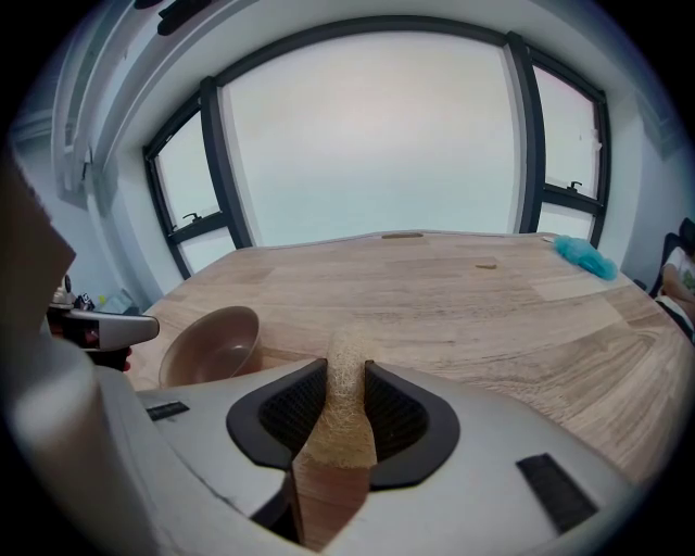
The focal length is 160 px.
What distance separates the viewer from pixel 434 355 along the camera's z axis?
13.5 centimetres

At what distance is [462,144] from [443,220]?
0.373 metres

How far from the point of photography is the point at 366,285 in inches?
10.02

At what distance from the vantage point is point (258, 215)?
33.38 inches

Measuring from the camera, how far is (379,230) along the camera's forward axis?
2.633ft

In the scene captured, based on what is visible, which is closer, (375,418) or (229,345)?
(375,418)

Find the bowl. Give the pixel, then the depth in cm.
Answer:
(212,344), 15.2 cm

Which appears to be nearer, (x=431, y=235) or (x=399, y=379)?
(x=399, y=379)

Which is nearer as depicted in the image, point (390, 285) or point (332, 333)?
point (332, 333)

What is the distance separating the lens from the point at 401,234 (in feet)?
1.502

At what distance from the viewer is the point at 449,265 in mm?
268

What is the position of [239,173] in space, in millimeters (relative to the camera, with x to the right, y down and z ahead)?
(-617, -587, 729)

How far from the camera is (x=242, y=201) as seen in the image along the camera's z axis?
80.7 cm

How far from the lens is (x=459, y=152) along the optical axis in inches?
21.49

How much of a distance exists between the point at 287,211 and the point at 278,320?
2.535 feet

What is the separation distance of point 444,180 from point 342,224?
0.537 meters

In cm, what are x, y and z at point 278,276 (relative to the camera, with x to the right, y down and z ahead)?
(-14.8, -0.2, 32.7)

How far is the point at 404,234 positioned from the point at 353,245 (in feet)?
0.523
